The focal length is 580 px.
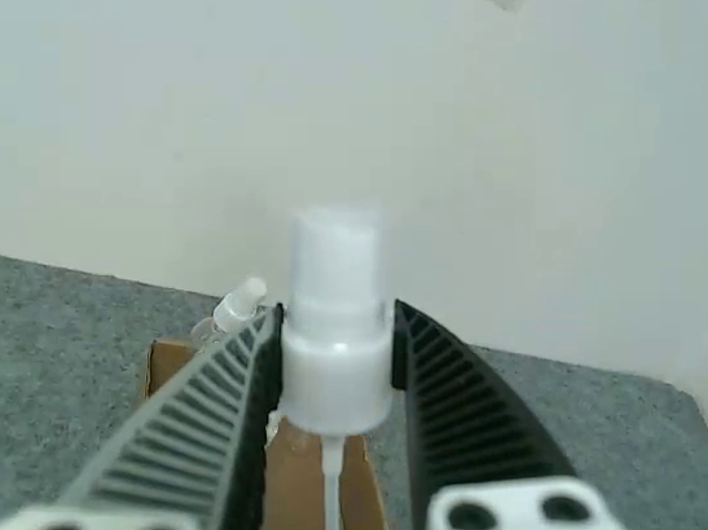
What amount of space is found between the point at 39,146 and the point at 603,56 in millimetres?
534

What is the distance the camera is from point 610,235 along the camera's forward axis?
66.5 centimetres

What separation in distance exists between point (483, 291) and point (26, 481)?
48.8 centimetres

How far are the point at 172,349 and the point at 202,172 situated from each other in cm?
17.8

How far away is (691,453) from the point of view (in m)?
0.750

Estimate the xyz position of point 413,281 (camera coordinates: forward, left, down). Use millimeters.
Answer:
(675, -69, 19)

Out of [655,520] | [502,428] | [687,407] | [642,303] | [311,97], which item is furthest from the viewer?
[687,407]

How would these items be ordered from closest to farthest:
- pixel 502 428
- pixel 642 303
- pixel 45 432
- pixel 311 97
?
pixel 502 428
pixel 45 432
pixel 311 97
pixel 642 303

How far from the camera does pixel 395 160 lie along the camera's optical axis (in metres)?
0.585

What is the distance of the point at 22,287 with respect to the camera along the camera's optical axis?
0.573 metres

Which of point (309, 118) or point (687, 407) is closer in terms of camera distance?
point (309, 118)

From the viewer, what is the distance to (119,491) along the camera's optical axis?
80mm

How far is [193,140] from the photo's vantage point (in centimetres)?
55.4

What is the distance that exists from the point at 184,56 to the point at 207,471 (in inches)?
19.37

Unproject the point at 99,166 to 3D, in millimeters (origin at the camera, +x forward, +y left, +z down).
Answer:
(560, 242, -94)

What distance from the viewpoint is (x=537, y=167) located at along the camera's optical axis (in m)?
0.605

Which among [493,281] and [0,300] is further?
[493,281]

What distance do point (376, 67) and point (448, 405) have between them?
47.7cm

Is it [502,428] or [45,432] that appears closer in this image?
[502,428]

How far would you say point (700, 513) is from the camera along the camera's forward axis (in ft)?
2.145

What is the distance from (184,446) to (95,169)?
53.4 centimetres

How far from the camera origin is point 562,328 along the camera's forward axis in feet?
2.436

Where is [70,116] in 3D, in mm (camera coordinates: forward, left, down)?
(532, 256, -134)
